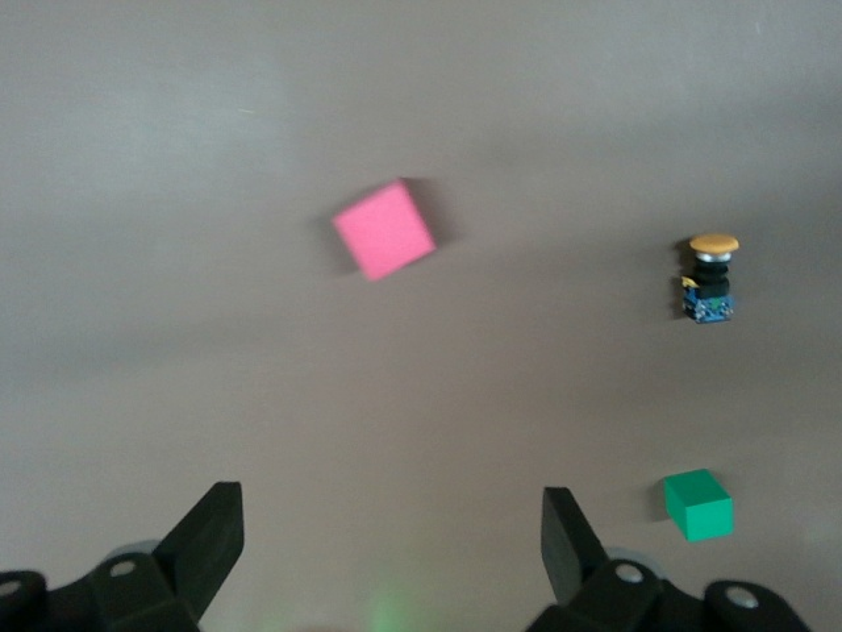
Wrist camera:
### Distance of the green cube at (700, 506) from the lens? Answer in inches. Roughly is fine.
Around 21 inches.

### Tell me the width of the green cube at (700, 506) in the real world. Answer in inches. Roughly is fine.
Around 3 inches.

